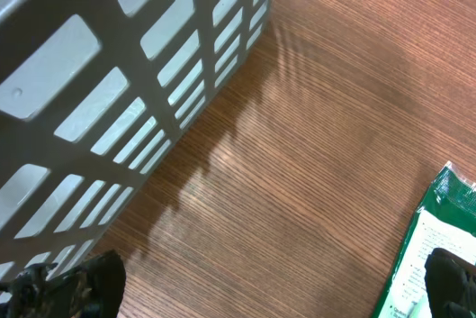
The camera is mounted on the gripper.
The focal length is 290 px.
Prompt: Need the left-right offset of the green packet wrt the fingertips.
Response: 5.9 inches to the right

Prompt: How far forward, along the gripper's axis, is the green packet from the tips of the jaws?
Response: 4.6 inches

